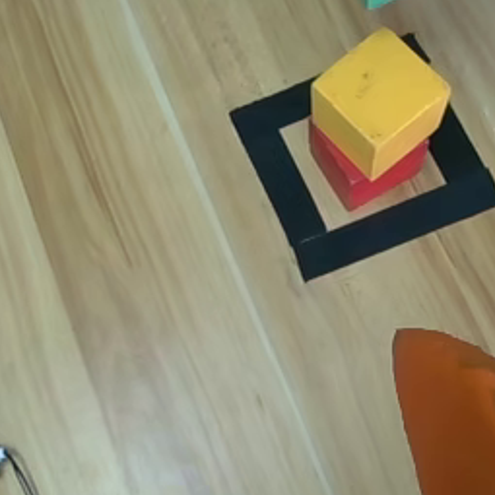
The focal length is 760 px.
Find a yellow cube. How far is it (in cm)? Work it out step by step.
Pixel: (383, 99)
Opposite edges: (336, 146), (422, 59)
Size in the image = √((422 − 336)² + (146 − 59)²) = 122 px
True size ≈ 4.9 cm
Distance from the camera = focal length × true size ÷ size in the image = 760 × 4.9 ÷ 122 = 30.5 cm
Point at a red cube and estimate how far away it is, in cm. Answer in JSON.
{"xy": [356, 191], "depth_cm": 35.6}
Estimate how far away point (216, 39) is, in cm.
41.7
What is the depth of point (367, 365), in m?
0.365
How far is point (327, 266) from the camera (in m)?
0.379
